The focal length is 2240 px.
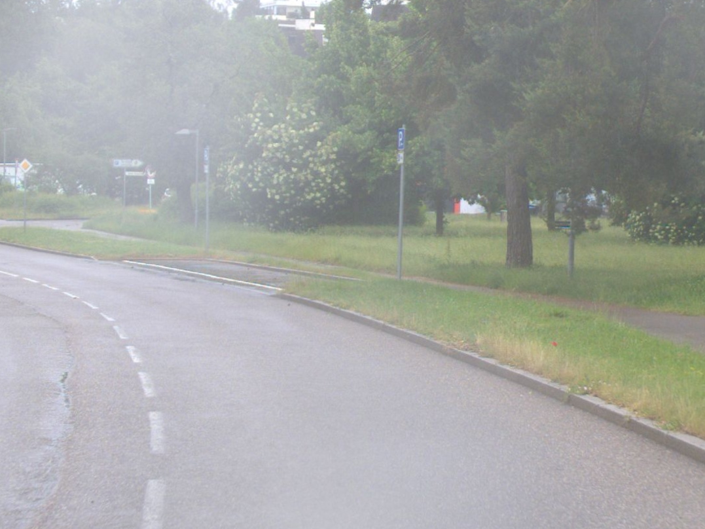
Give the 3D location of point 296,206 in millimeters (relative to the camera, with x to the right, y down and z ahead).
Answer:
(-1998, -2032, 79540)

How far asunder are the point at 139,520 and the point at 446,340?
14198 mm

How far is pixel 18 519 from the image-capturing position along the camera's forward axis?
11855 millimetres

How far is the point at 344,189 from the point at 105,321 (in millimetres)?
46201

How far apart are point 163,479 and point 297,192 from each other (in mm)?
63540

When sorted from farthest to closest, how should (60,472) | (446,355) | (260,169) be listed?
(260,169) → (446,355) → (60,472)

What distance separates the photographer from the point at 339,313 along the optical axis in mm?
33165

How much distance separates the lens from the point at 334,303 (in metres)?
36.3

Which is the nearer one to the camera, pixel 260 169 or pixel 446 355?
pixel 446 355

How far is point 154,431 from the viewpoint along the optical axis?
16197 millimetres

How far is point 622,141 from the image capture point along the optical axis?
43327 millimetres

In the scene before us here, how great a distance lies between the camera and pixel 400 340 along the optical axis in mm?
26434

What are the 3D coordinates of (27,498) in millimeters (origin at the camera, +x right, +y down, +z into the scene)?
(-1824, 1305, 12657)

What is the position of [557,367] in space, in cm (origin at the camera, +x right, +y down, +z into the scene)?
(184, 92, 2008)

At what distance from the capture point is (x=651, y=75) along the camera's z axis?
4180 cm

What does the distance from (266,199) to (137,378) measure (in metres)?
57.8

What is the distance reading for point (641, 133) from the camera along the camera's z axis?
43219 mm

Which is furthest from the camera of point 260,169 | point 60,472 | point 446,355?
point 260,169

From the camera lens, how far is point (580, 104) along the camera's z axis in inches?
1532

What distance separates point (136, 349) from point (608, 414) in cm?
939

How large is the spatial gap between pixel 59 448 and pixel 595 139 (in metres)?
26.1

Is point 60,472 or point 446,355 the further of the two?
point 446,355
